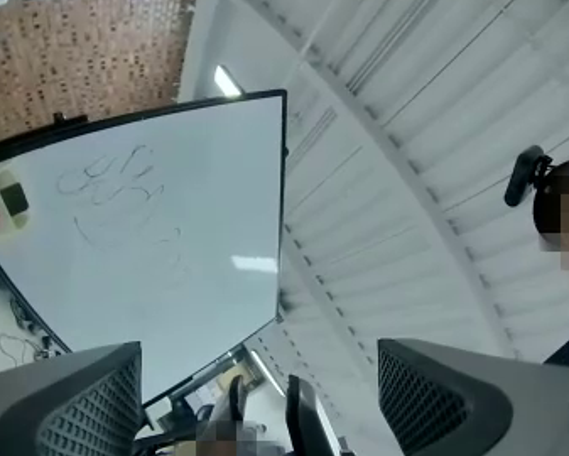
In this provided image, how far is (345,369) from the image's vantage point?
3.395 m

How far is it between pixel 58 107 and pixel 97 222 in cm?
260.9

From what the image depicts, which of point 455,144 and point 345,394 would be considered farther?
point 345,394

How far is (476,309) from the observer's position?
5.056 ft

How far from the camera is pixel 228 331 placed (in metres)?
1.172

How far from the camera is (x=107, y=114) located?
7.895 feet

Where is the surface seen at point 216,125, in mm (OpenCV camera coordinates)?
(-182, -278, 643)

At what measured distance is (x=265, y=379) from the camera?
4.676 meters

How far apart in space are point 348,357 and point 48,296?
326.0cm

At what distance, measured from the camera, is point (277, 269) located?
1.215 meters

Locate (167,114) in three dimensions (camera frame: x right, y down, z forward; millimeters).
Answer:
(-275, -272, 534)

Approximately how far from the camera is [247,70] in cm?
236.8

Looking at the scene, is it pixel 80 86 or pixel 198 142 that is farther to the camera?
pixel 80 86

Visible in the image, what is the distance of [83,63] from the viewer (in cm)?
171.0

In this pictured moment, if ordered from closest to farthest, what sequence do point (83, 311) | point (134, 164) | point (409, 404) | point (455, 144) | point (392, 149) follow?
point (409, 404) < point (134, 164) < point (83, 311) < point (455, 144) < point (392, 149)

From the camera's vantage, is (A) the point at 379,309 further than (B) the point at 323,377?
No

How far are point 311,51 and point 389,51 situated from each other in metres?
0.639

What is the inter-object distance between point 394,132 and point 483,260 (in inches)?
43.95

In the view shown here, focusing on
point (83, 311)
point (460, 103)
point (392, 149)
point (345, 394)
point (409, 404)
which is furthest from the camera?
point (345, 394)

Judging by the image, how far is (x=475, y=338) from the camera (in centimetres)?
181.2

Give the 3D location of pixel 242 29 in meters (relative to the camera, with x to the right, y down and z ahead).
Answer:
(-0.405, -2.034, 2.159)

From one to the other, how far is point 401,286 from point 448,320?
20.05 inches

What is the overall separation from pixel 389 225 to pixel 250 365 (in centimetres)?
428.6
